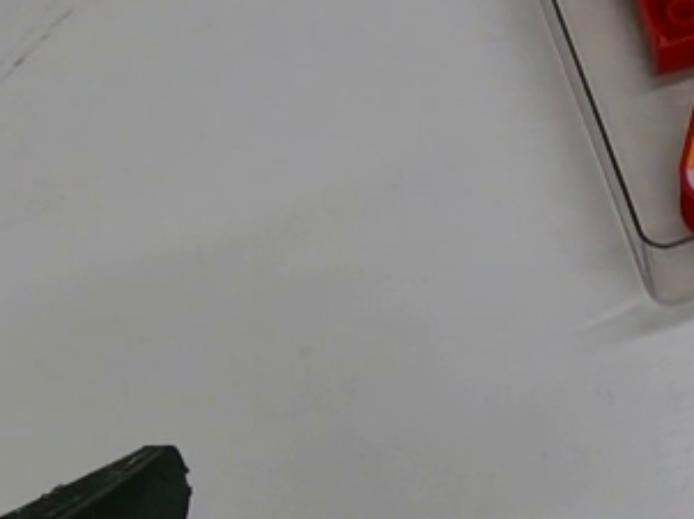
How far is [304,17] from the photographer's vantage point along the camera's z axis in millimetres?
465

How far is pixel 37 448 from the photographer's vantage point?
0.426 m

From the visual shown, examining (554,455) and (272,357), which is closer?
(554,455)

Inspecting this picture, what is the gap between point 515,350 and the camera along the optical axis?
35.9cm

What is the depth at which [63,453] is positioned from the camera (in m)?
0.420

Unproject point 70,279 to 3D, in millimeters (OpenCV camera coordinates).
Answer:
(-131, 11, 457)

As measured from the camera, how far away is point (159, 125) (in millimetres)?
473

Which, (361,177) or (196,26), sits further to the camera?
(196,26)

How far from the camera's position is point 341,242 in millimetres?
408

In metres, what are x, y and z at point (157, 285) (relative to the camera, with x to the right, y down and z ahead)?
(-0.087, 0.013, 0.436)

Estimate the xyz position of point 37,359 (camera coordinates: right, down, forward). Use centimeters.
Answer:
(-14.4, 4.8, 44.5)

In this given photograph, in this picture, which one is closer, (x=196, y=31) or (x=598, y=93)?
(x=598, y=93)

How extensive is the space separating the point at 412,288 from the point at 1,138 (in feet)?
0.821

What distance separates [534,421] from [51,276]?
250 millimetres

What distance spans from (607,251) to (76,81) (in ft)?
0.972

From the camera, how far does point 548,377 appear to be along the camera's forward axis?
1.146ft

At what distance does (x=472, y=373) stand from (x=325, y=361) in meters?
0.066

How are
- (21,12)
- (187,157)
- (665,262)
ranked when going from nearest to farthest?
(665,262), (187,157), (21,12)

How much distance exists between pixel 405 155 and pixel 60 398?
194mm

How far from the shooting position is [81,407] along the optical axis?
426mm

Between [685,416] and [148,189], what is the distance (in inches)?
10.88

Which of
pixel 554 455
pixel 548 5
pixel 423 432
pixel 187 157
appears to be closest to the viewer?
pixel 554 455

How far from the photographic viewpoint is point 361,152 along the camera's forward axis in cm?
42.3
